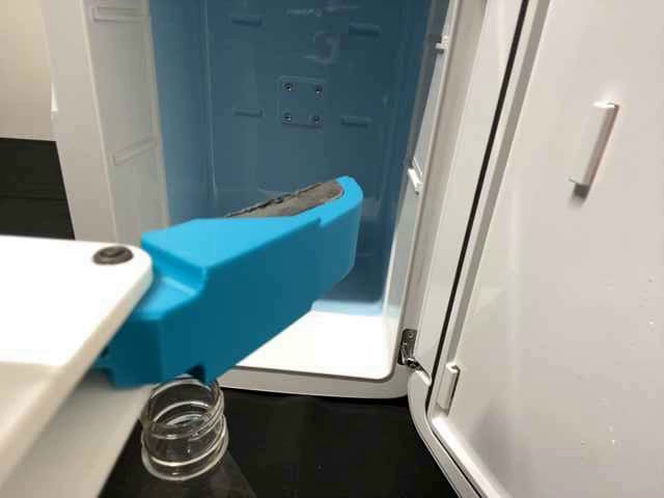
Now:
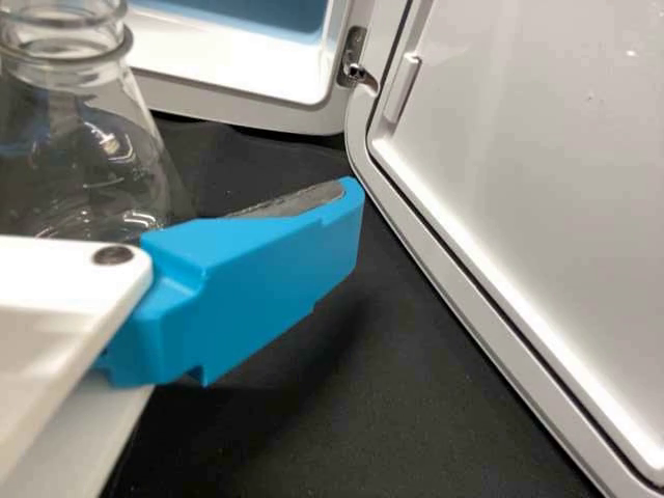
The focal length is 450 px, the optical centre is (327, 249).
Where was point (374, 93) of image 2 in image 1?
[427, 381]
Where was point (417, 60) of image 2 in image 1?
[456, 370]
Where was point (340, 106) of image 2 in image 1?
[403, 378]
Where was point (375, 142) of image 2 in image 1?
[433, 421]
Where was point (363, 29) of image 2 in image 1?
[414, 330]
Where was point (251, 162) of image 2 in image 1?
[336, 434]
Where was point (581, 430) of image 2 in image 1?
out of view
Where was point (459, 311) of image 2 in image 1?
out of view
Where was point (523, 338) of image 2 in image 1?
out of view
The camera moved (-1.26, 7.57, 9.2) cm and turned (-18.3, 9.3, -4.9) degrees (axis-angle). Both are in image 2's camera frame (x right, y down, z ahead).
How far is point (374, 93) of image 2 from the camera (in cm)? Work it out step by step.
Same point in image 1: (427, 381)
Lens distortion: small
Corrected for the turn = (427, 381) rotated by (18.3, -9.3, 4.9) degrees = (344, 237)
Disparity in y = 237 − 93 = 144 px
Pixels from centre = 237 − 249 = -12 px
Depth = (focal length × move down − pixels from centre × move ahead) / disparity = (450 × 7.57 − (-12) × 9.2) / 144 = (3406.5 − (-110.4)) / 144 = 3516.9 / 144 = 24.4 cm
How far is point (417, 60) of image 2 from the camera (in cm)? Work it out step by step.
Same point in image 1: (456, 370)
Lens distortion: small
Corrected for the turn = (456, 370) rotated by (18.3, -9.3, 4.9) degrees = (372, 229)
Disparity in y = 229 − 60 = 169 px
Pixels from centre = 229 − 249 = -20 px
Depth = (focal length × move down − pixels from centre × move ahead) / disparity = (450 × 7.57 − (-20) × 9.2) / 169 = (3406.5 − (-184)) / 169 = 3590.5 / 169 = 21.2 cm
